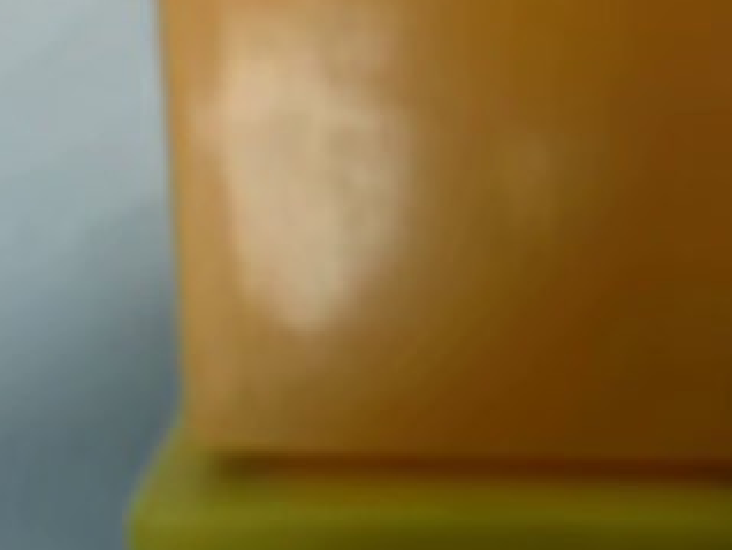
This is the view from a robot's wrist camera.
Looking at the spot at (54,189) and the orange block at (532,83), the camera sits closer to the orange block at (532,83).
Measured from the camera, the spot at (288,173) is 0.082 meters away.
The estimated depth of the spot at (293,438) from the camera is 0.086 meters.
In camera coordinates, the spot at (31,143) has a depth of 0.117 meters.
